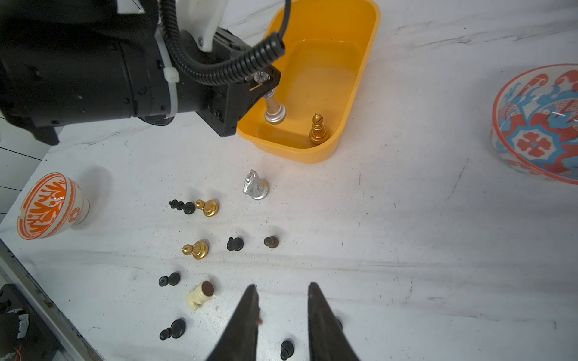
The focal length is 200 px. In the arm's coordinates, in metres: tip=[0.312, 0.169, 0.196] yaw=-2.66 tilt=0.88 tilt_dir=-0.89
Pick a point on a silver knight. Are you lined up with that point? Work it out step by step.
Silver knight: at (256, 186)
Where the gripper would land if it went straight down: (315, 279)
Offset right in the image ≈ -0.073 m
Offset up in the image ≈ 0.111 m
Image right, in the arm's axes = (cos(yaw), sin(yaw)) = (cos(-2.66), sin(-2.66)) = (-0.886, -0.463)
Image up, in the arm's axes = (-sin(yaw), cos(yaw)) = (0.463, -0.886)
Move = offset right × image right + offset up × image up = -0.073 × (-0.886, -0.463) + 0.111 × (0.463, -0.886) = (0.116, -0.065) m
New position = tip + move = (0.312, 0.169) + (0.116, -0.065) = (0.428, 0.104) m
Distance to move = √(0.116² + (-0.065)²) = 0.133 m
Lined up (within 0.02 m)? 0.133 ≥ 0.02, so no
